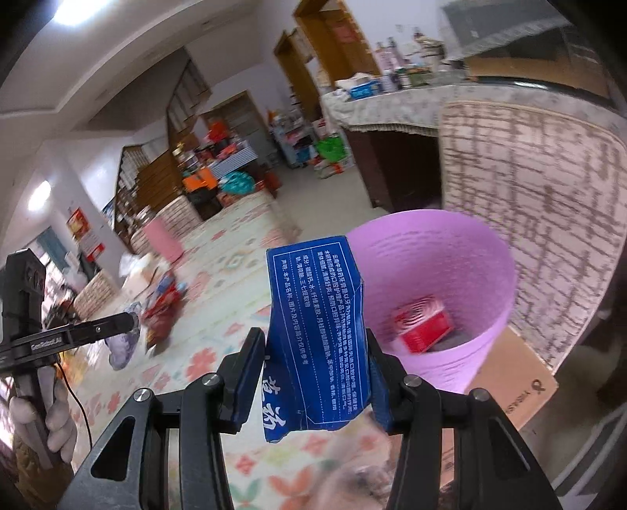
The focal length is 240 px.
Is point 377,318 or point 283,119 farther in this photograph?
point 283,119

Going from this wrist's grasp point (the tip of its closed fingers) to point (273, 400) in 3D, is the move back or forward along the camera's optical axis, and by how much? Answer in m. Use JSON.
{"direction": "back", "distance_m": 0.034}

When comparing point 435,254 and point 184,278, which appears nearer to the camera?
point 435,254

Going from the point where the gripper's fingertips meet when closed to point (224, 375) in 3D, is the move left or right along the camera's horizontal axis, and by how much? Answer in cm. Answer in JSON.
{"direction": "left", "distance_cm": 3.3}

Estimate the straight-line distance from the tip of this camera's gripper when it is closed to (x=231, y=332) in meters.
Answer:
0.199

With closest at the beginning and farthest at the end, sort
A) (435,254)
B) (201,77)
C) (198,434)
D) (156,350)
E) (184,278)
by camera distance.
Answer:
(198,434), (435,254), (156,350), (184,278), (201,77)

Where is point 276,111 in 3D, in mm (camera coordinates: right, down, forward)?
(-612, -2933, 3702)

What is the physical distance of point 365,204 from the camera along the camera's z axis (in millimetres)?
2006

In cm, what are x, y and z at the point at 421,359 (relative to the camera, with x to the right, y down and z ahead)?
(7.8, 6.2, 14.7)

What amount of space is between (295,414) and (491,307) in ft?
0.865

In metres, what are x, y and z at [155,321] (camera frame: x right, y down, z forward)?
(-0.269, 0.089, 0.352)

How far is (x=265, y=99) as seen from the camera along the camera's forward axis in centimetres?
394.1

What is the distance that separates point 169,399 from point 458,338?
0.372 m

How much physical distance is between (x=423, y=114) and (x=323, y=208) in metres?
1.593

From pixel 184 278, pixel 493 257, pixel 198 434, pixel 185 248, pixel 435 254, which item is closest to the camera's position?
pixel 198 434

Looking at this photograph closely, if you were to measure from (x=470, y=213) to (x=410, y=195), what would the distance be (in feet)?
4.112

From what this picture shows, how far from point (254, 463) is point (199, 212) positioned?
3.035 m

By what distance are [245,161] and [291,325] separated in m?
3.129

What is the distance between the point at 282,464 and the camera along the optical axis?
144 mm

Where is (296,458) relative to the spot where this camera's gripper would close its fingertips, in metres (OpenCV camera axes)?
(-0.011, 0.110, 0.016)

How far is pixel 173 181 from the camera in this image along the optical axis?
2584 mm

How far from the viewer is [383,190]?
60.50 inches

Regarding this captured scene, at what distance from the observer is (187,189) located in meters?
2.524

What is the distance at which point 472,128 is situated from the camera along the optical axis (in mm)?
308

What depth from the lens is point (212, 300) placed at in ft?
1.233

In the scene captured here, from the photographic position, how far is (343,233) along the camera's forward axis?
5.933ft
